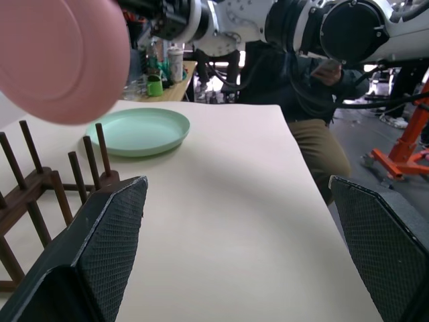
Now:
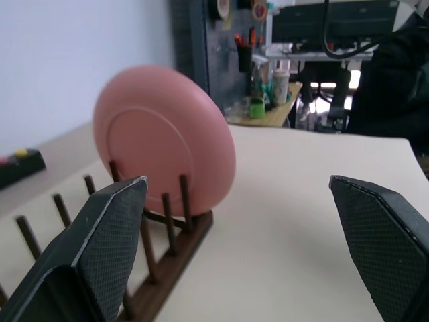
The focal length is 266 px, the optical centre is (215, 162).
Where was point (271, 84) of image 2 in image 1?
[167, 61]
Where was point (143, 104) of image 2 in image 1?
[24, 72]
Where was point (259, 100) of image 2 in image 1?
[155, 78]
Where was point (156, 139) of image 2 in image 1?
[45, 109]
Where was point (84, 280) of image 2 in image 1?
on the gripper
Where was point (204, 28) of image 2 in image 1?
out of view
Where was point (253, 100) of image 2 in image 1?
[150, 77]
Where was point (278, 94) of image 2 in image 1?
[174, 71]
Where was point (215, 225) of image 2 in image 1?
hidden
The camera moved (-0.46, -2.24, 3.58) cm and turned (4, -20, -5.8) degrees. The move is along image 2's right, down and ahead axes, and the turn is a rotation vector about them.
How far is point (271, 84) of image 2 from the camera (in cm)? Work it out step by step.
Match in image 1: (167, 61)
Lens distortion: small
With the camera's turn undone = (167, 61) rotated by (-4, 20, 5.8) degrees = (270, 82)
Shift in y = 82 - 84 = -2 px, too small to triangulate
Depth by eye: about 138.6 cm
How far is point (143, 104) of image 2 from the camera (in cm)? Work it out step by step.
Match in image 1: (24, 72)
Lens distortion: too large to triangulate
Depth by eye: about 27.3 cm
